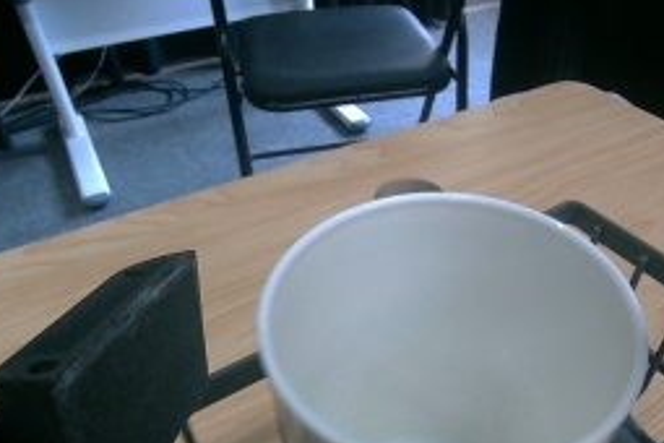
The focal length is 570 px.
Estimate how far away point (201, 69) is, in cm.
201.5
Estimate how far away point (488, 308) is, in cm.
14.1
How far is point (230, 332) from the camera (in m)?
0.298
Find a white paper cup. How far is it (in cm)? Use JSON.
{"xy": [454, 345], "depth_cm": 14.8}
